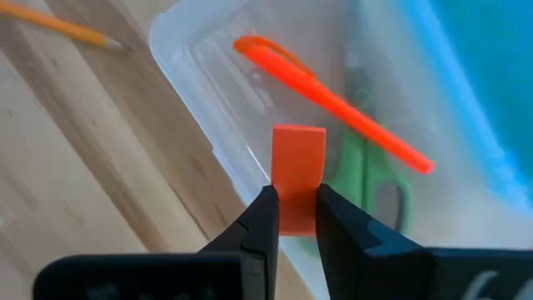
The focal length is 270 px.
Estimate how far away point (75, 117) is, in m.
0.183
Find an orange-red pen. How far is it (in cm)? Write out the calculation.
Pixel: (334, 105)
Edges: (241, 37), (429, 173)
Span in pixels = sqrt((429 - 241)**2 + (173 - 37)**2) = 232 px
True span ~ 14.0 cm
Depth = focal length * true span / span in pixels = 270 * 14.0 / 232 = 16.3 cm
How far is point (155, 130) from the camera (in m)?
0.183
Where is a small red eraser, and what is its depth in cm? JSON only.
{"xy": [297, 170], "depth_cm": 10.3}
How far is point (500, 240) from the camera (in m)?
0.194
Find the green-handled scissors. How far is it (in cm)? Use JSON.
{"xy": [366, 174], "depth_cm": 17.3}
